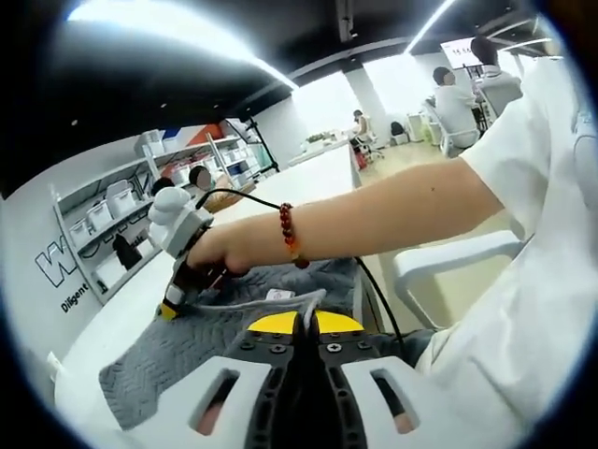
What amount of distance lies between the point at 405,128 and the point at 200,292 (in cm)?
601.8

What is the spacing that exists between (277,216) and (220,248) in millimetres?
73

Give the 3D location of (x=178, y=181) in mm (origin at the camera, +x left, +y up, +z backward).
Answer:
(1964, 667, -2656)

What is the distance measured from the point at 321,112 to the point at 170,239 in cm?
594.6

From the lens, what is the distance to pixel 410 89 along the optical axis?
13.521 ft

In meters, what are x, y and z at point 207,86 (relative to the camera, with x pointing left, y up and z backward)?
(1.695, 2.461, -2.611)

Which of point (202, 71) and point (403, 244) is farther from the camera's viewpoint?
point (202, 71)

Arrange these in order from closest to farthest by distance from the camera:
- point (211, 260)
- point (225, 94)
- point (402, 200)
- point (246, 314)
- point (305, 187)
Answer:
point (402, 200)
point (246, 314)
point (211, 260)
point (305, 187)
point (225, 94)

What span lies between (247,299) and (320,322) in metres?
0.147

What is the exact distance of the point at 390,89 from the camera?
4326 millimetres

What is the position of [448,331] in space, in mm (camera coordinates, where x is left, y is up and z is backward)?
(-213, -157, -197)

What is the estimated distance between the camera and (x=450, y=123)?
43.59 inches

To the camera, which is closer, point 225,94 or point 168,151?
point 168,151

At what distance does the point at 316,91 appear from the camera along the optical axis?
4868 millimetres

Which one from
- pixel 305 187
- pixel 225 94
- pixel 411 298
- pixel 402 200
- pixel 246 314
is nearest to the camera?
pixel 402 200

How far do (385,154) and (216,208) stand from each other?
436.2 centimetres

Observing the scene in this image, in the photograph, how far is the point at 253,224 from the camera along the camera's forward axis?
7.50 inches

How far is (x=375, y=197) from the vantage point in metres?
0.152

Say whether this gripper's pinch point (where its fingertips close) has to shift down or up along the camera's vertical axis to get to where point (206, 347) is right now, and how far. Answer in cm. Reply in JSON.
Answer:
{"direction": "down", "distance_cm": 7.3}

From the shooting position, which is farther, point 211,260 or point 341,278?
point 211,260

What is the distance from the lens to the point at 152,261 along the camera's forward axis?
86.9 cm

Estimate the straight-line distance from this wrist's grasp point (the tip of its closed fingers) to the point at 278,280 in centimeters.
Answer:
10.8

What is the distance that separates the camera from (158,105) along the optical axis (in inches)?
81.22

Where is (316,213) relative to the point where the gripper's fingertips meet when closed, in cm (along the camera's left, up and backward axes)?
(-1.5, 5.9, -4.9)

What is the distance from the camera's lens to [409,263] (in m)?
0.297

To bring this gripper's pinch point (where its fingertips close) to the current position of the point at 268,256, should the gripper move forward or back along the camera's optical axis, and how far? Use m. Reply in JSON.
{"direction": "forward", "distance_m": 0.065}

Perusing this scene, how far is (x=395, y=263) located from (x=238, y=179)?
14.391 feet
